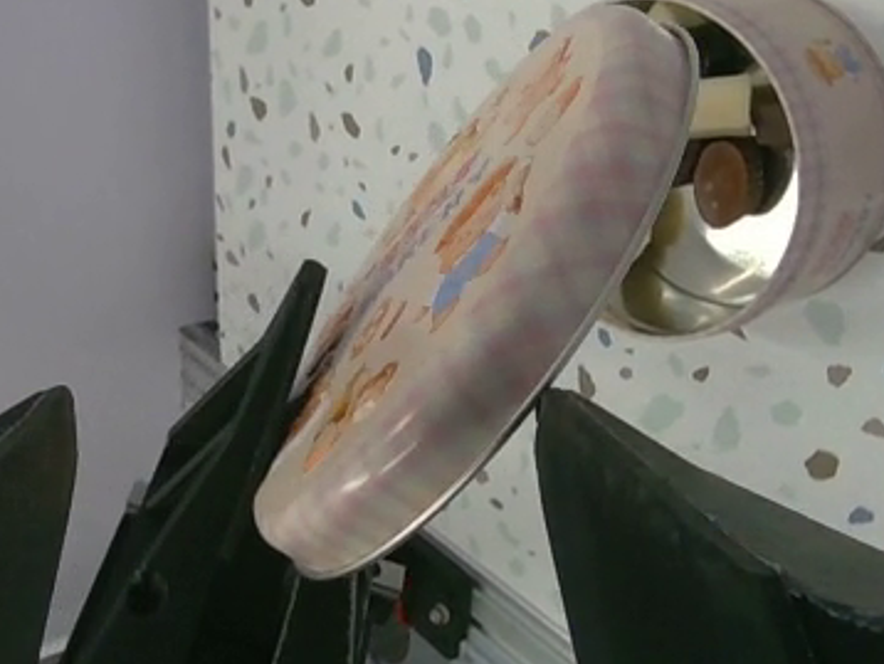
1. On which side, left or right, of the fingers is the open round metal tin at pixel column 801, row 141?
right
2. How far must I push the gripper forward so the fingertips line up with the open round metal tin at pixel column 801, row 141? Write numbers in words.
sixteen centimetres
